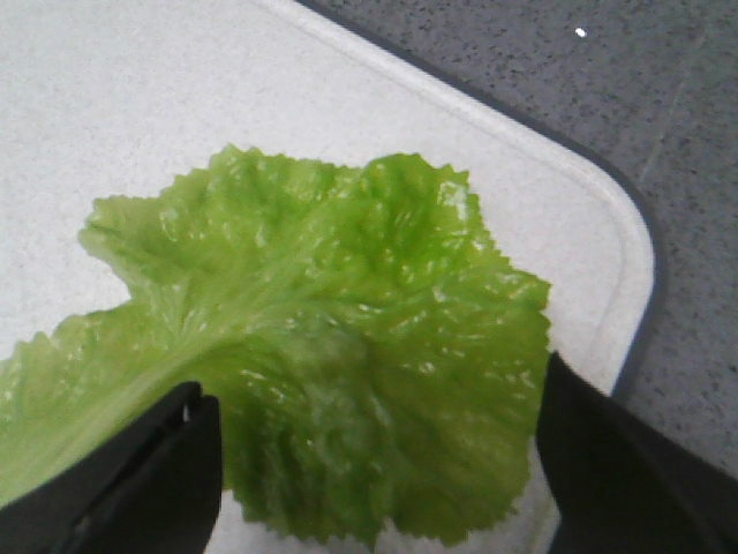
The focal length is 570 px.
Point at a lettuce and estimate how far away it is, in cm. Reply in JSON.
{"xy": [362, 331], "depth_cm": 14.2}
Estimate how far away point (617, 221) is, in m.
0.189
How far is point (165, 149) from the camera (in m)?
0.181
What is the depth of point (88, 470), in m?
0.081
